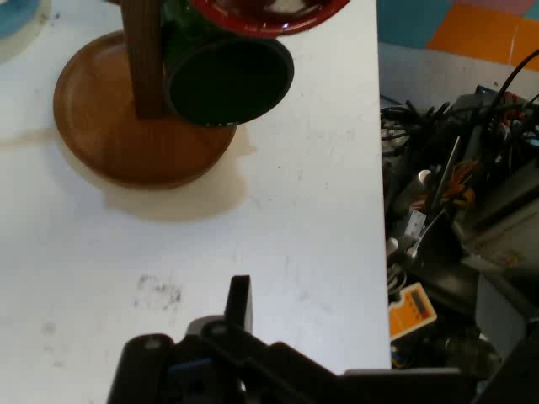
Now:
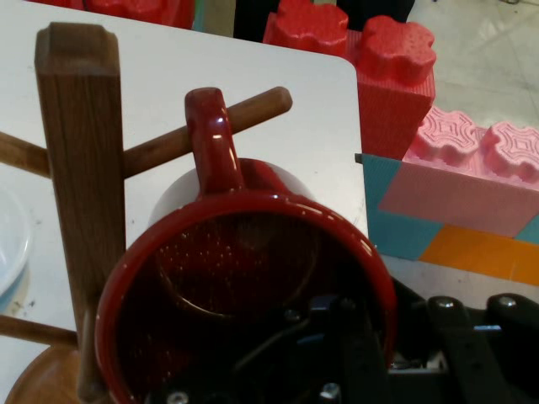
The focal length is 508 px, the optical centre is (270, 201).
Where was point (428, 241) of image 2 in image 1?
[436, 25]
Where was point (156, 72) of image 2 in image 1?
out of view
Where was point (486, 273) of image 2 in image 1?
[491, 60]
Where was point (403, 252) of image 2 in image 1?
[411, 39]
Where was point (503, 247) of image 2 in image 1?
[510, 28]
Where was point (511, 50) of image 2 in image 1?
out of view
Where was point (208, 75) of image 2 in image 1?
out of view
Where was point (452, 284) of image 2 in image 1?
[457, 70]
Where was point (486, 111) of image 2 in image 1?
out of view
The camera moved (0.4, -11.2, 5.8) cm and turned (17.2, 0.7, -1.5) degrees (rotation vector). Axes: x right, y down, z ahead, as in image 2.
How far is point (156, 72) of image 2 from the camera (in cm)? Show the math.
Match in image 1: out of view, so can't triangulate
Depth ≈ 61.7 cm
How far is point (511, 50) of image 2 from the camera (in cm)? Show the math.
Match in image 1: out of view, so can't triangulate
Depth ≈ 191.4 cm
